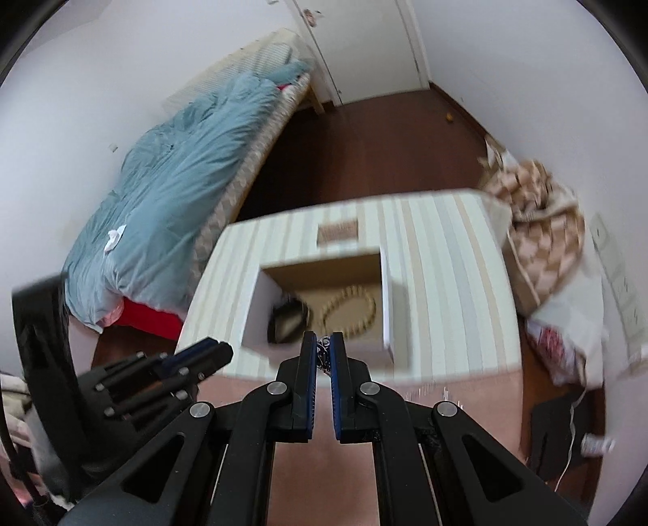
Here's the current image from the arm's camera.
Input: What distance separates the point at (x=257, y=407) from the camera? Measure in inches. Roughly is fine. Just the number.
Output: 3
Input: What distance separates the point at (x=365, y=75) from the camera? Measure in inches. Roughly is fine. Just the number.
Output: 66
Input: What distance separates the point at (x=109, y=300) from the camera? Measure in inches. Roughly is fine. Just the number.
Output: 19
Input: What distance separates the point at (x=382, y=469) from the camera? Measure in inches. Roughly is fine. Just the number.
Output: 2
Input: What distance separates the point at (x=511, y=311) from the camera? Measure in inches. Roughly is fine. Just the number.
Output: 10
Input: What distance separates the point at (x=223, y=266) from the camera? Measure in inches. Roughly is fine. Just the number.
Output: 20
